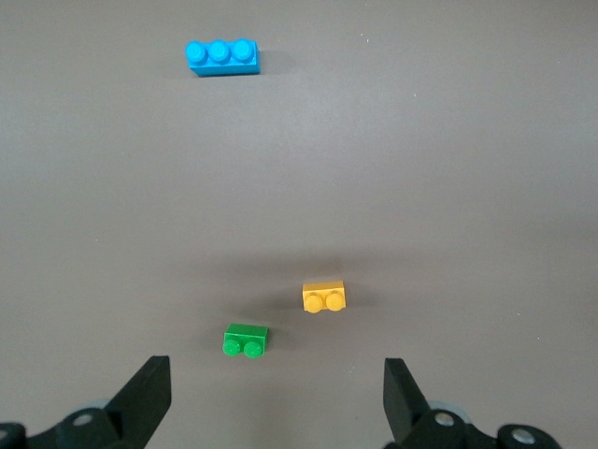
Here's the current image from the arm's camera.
- Lateral shift needed to align the end effector with the block at (219, 58), in centimetres? Reply in plain English.
- 10cm to the left to line up with the block at (219, 58).
- Please say if the green brick is on the left or right of the tool. Reply in plain English.
- My answer: left.
- What is the forward (approach-axis) distance from the jaw tips to the block at (219, 58), in centimetres? Reply in plain English.
- Estimated 33cm.
- If the hand keeps moving straight where it points, how far until the fingertips are level with the green brick, in centimetres? Reply in plain English.
- The green brick: 36cm.
